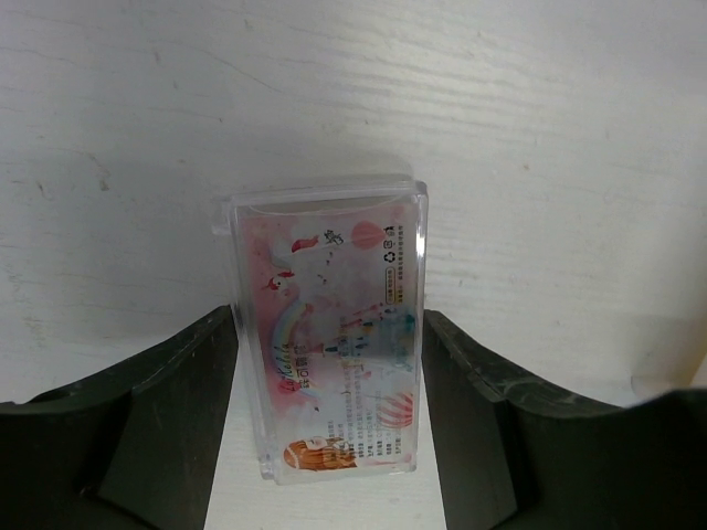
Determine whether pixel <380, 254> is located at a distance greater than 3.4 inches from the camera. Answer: Yep.
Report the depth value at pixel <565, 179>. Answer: Around 5.6 inches.
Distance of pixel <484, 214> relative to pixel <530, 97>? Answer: Around 1.5 inches.
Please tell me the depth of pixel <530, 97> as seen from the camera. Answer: Around 5.1 inches.
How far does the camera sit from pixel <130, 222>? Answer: Around 5.2 inches.
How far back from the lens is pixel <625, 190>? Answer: Around 5.8 inches.
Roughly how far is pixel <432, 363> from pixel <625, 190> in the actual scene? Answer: Around 3.6 inches.
